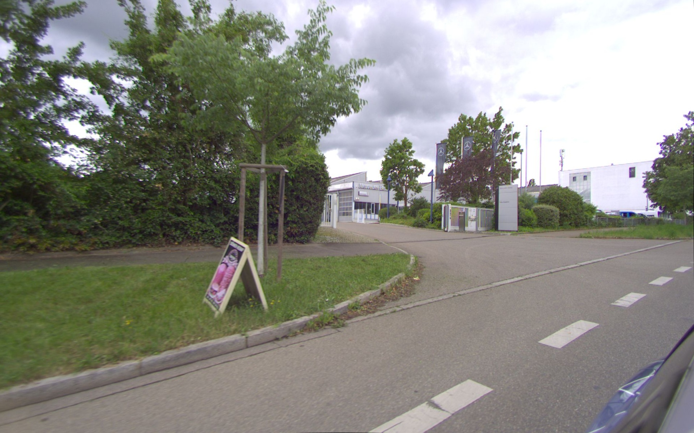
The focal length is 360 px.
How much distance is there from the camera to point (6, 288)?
4586mm

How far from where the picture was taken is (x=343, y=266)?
7.83m

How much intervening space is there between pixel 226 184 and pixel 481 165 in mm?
20644

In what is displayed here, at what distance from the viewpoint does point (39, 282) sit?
16.2ft

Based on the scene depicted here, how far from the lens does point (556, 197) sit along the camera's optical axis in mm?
28222

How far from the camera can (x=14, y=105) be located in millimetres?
7963

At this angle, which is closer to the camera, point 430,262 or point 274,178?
point 430,262

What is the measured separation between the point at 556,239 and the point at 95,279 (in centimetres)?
2062

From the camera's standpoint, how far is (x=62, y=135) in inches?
362

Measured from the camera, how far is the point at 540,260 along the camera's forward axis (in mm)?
10534

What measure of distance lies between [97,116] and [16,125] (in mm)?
1591

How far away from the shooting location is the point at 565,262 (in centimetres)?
1052

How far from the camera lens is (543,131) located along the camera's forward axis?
34.6 meters

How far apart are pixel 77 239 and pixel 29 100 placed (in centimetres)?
323

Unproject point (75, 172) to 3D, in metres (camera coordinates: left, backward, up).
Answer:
(7.58, -10.18, 1.09)

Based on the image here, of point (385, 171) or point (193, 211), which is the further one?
point (385, 171)

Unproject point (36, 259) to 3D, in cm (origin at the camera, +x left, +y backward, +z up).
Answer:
(631, -741, -95)

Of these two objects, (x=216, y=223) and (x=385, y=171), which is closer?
(x=216, y=223)

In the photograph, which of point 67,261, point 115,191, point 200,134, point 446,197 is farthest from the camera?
point 446,197

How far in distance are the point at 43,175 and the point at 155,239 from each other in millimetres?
2780

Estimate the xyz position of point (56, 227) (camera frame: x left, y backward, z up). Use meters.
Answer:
(6.66, -8.37, -0.33)

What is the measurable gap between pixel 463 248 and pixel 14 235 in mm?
13355

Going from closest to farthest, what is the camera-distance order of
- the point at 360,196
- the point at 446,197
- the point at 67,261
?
the point at 67,261, the point at 446,197, the point at 360,196
